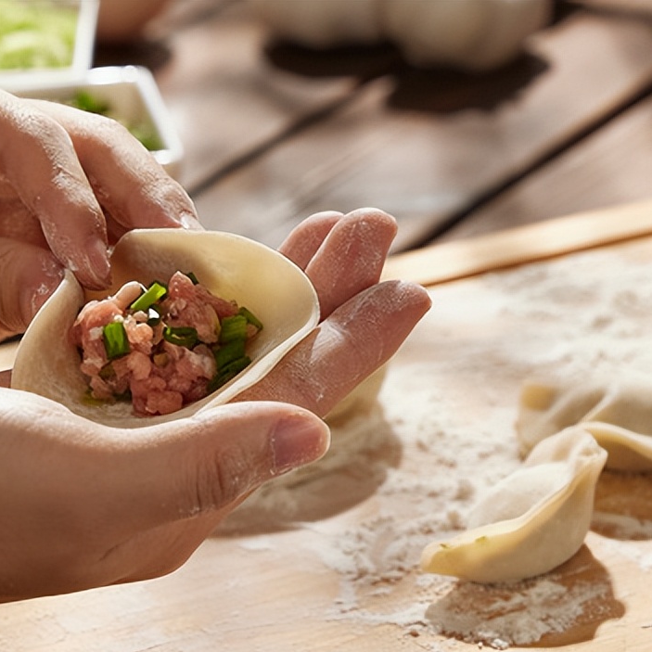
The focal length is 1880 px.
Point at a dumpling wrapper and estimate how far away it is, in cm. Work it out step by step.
Position in the image: (159, 262)
Endpoints: (14, 365), (303, 273)
Apparent size = sqrt((303 - 14)^2 + (365 - 273)^2) = 303 px
True size: about 7.8 cm
Depth = focal length * true size / apparent size = 1880 * 7.8 / 303 = 48.4 cm
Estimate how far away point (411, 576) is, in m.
0.51
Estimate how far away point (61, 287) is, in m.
0.48
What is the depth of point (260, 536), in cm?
52.5
